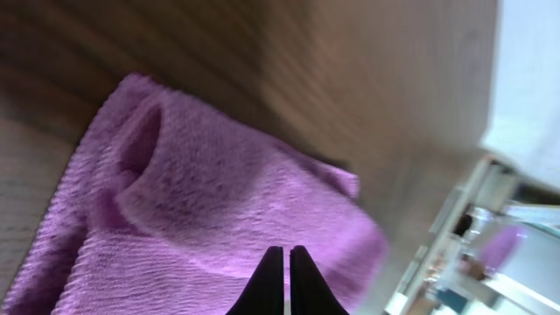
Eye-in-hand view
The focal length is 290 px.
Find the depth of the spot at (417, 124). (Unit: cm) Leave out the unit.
34.4

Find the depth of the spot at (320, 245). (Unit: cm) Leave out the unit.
22.5

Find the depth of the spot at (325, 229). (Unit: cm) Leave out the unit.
22.2

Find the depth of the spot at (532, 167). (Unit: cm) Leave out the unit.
95.5

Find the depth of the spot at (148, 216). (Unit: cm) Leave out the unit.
11.7

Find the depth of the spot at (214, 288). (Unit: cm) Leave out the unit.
16.2

